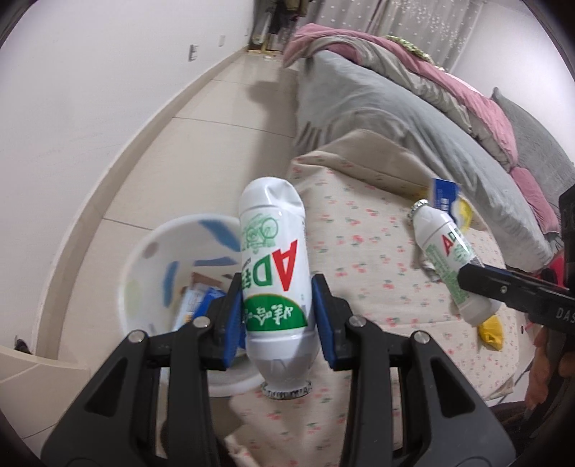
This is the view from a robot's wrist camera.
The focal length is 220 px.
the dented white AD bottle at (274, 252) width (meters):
0.033
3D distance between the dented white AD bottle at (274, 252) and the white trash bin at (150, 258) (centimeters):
17.8
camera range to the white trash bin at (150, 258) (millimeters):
211
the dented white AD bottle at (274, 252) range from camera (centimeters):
10.0
